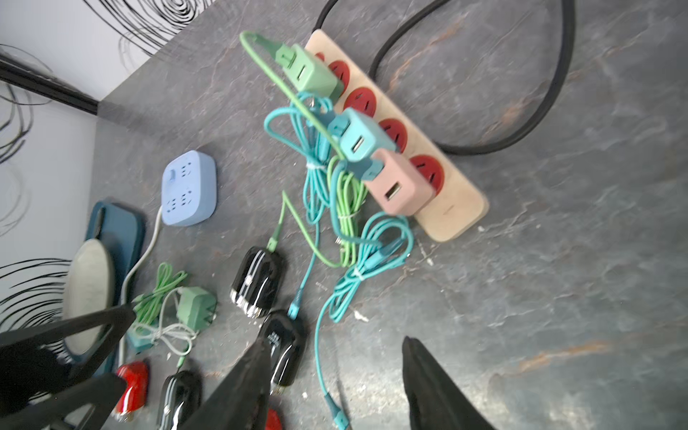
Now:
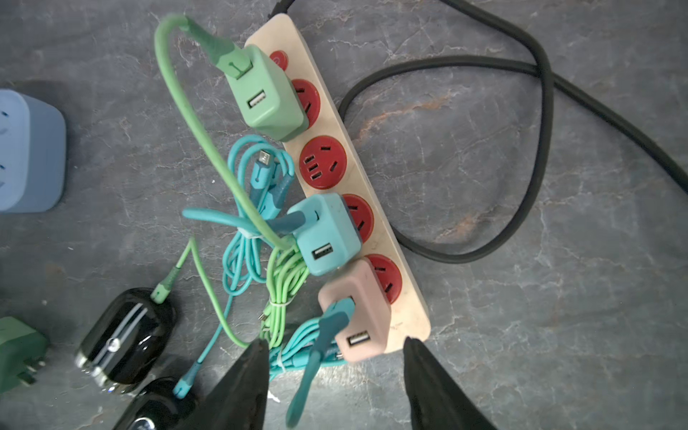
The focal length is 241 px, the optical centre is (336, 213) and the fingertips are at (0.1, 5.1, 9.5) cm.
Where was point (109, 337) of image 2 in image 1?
[246, 275]
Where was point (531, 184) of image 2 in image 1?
[563, 49]
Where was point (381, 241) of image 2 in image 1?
[417, 144]
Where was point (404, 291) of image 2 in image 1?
[447, 178]
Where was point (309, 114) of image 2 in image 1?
[343, 80]
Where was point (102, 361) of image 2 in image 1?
[244, 292]
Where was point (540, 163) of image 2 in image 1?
[569, 25]
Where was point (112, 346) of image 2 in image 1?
[248, 281]
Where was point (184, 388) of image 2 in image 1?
[294, 310]
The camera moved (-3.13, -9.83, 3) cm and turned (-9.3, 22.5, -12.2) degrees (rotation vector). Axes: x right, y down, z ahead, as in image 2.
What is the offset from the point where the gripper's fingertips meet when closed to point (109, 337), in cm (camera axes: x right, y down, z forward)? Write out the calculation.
Match in image 1: (246, 275)
Lens distortion: small
With the camera's turn undone = (246, 275) rotated by (9.3, -22.5, 12.2) degrees = (106, 209)
Parallax in y = 209 − 337 = -128 px
Pixels from centre = 209 − 213 = -4 px
Depth = (focal length × move down − pixels from centre × move ahead) ÷ parallax = (241 × (-9.83) − (-4) × 3) ÷ (-128) = (-2369.03 − (-12)) ÷ (-128) = -2357.03 ÷ (-128) = 18.4 cm
Right of the camera ≈ -17.4 cm
Down from the camera ≈ 8.8 cm
From the fingertips = (right, down, depth) − fingertips = (-17.4, 8.8, 18.4) − (0.1, 5.1, 9.5) = (-17.5, 3.7, 8.9) cm
Between the fingers? no
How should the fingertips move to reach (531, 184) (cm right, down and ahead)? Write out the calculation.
Match in image 1: (563, 49)
Lens distortion: small
With the camera's turn undone = (563, 49) rotated by (9.3, -22.5, 12.2) degrees = (466, 75)
Parallax in y = 75 − 184 = -109 px
Pixels from centre = 75 − 213 = -138 px
Depth = (focal length × move down − pixels from centre × move ahead) ÷ parallax = (241 × (-9.83) − (-138) × 3) ÷ (-109) = (-2369.03 − (-414)) ÷ (-109) = -1955.03 ÷ (-109) = 17.9 cm
Right of the camera ≈ 14.5 cm
Down from the camera ≈ -2.0 cm
From the fingertips = (right, down, depth) − fingertips = (14.5, -2.0, 17.9) − (0.1, 5.1, 9.5) = (14.4, -7.1, 8.4) cm
Between the fingers? no
